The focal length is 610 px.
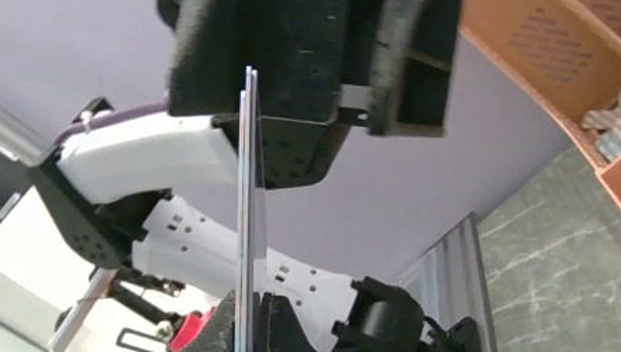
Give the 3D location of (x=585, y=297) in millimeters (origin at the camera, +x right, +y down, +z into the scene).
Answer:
(238, 106, 533)

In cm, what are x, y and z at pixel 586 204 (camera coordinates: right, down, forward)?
(27.4, 3.0, 61.9)

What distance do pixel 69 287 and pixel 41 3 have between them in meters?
2.799

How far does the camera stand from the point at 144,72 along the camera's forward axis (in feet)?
2.567

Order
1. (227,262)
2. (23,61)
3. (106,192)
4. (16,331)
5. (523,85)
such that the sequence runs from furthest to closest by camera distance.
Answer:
(16,331) → (23,61) → (523,85) → (227,262) → (106,192)

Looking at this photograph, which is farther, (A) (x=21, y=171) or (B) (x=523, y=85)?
(A) (x=21, y=171)

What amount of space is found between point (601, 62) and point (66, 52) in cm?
63.7

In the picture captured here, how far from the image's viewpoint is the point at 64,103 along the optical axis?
0.816 m

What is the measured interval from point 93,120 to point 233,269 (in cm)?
16.5

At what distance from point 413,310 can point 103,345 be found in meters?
2.954

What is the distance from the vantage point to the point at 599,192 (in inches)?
24.23

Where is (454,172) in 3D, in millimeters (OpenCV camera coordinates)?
(181, -3, 786)

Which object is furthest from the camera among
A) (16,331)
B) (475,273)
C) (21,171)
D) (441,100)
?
(16,331)

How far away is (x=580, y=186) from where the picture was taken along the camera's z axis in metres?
0.651

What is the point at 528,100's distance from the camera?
73.4 cm

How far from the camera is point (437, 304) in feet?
2.380

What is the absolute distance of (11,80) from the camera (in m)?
0.812

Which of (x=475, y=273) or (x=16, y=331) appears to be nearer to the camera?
(x=475, y=273)

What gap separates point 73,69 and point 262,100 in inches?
25.43

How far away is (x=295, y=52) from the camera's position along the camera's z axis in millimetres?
225

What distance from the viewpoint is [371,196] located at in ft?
2.687

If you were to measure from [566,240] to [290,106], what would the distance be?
468 millimetres

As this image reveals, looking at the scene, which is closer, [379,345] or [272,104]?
[272,104]
